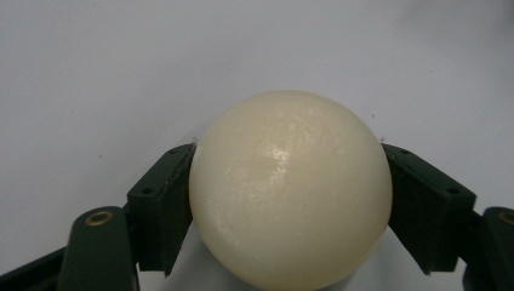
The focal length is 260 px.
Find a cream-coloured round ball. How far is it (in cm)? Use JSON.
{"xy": [291, 190], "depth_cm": 7.0}
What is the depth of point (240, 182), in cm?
7.3
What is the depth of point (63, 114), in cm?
13.0
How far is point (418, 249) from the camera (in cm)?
7.4
